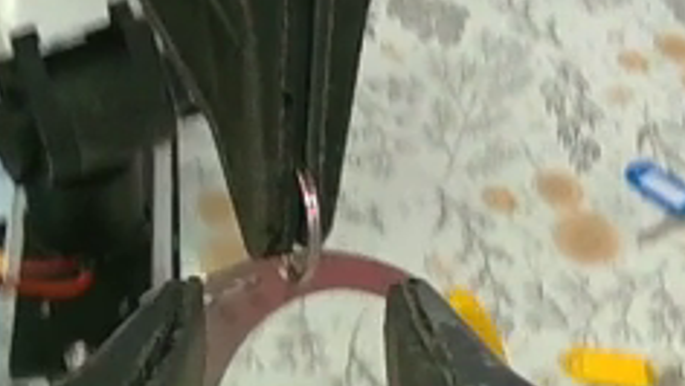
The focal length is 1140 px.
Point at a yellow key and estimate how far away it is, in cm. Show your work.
Pixel: (587, 364)
Edge pixels: (561, 361), (653, 377)
Size in pixels = √((653 - 561)² + (377 - 361)²) = 93 px
True size ≈ 4.7 cm
Depth = focal length · true size / size in pixels = 1140 · 4.7 / 93 = 57.6 cm
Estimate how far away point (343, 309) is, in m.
0.606
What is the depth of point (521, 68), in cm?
75.9
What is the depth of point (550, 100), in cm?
73.8
